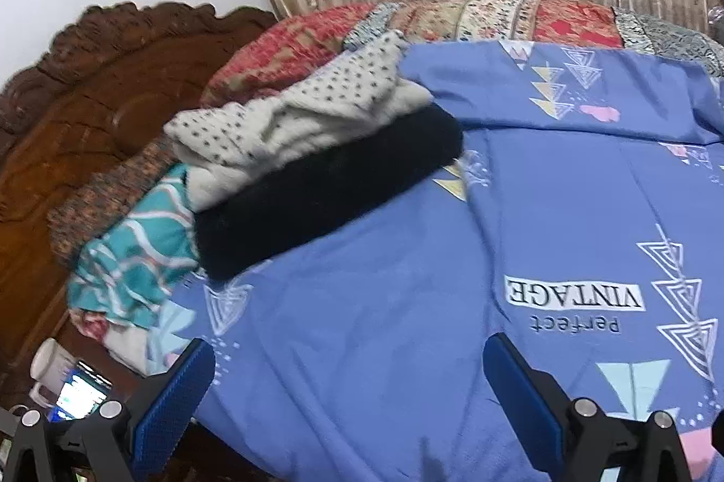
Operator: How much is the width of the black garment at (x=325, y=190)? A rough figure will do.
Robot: 12 cm
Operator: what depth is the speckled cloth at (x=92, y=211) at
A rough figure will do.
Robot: 53 cm
